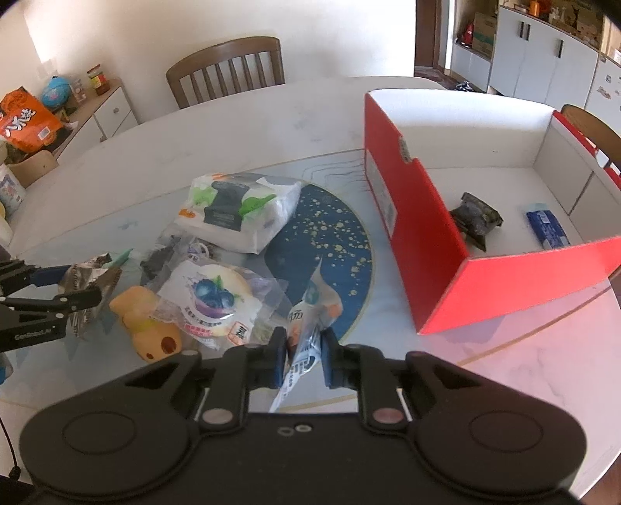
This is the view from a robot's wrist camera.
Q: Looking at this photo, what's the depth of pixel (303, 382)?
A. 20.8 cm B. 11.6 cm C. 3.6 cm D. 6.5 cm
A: A
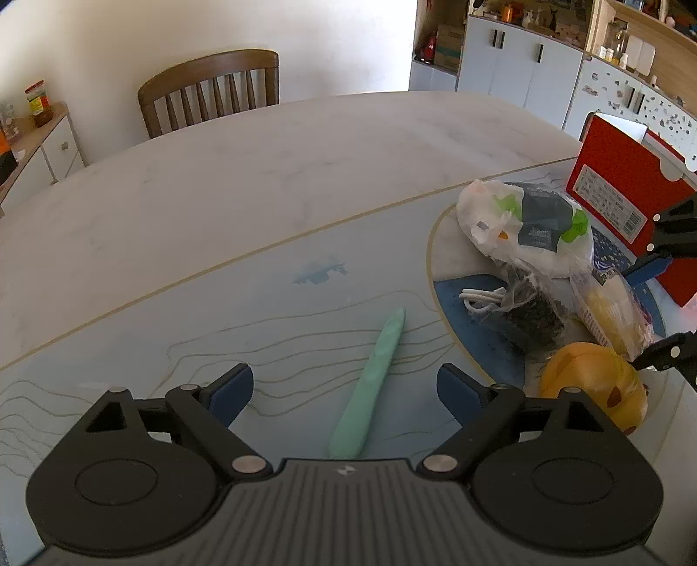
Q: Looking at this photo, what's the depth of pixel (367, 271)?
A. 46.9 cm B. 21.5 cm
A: B
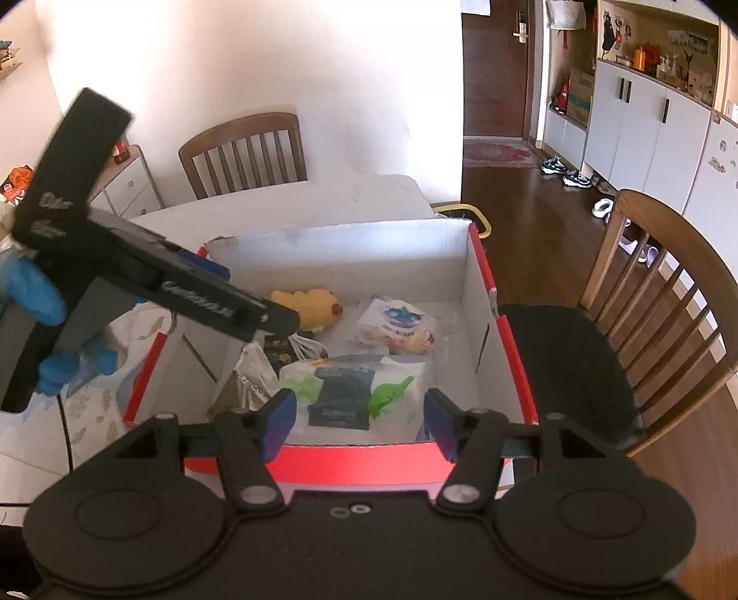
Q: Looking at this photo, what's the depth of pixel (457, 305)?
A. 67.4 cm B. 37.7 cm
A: B
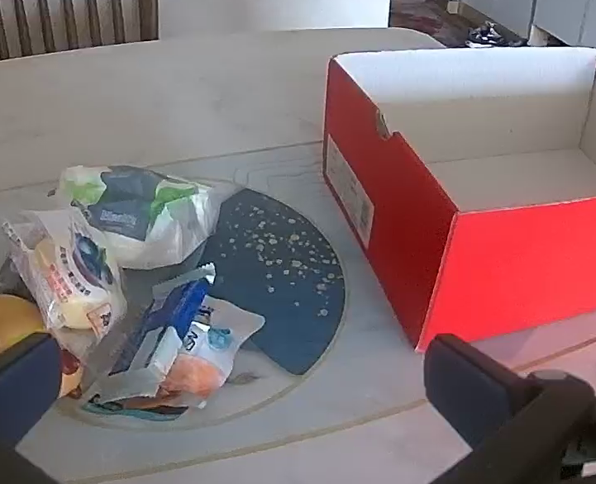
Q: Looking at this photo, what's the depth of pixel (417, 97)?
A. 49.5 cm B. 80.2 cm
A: A
